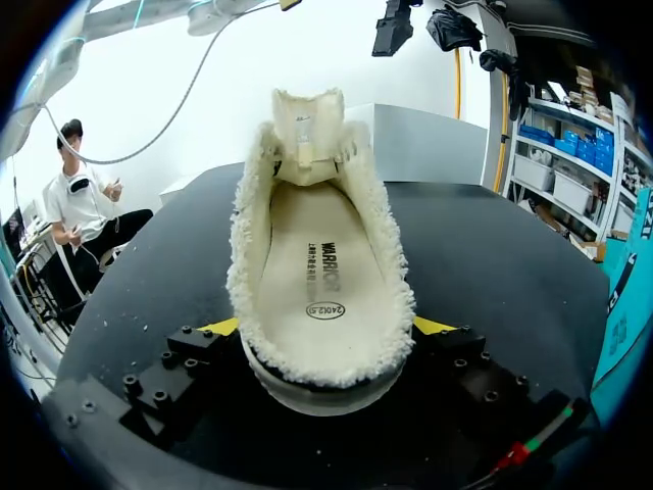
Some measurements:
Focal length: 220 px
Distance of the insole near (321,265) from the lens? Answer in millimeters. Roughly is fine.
approx. 125 mm
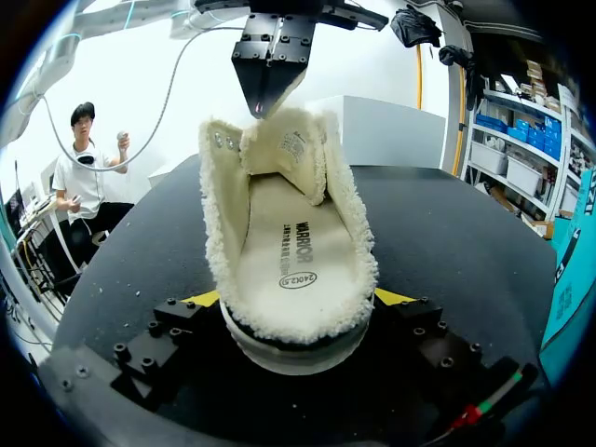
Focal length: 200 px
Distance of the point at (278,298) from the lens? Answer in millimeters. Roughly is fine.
approx. 77 mm
